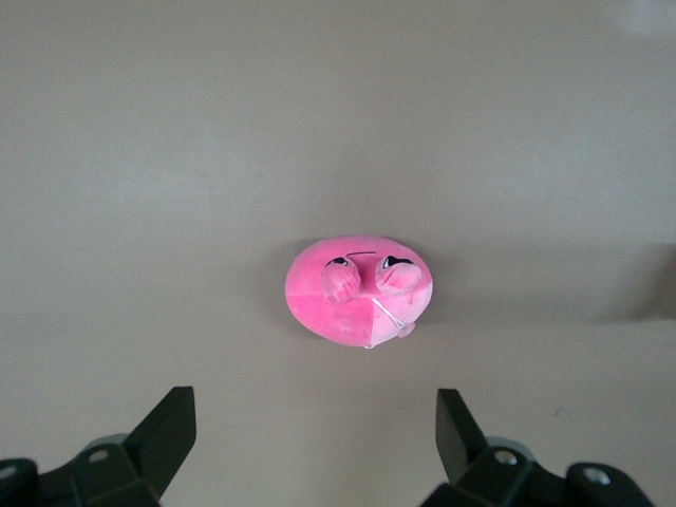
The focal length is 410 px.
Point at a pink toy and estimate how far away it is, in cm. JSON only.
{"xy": [357, 289], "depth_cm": 44.6}
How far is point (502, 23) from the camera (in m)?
0.58
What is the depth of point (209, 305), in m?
0.62
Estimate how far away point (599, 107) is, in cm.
59.8
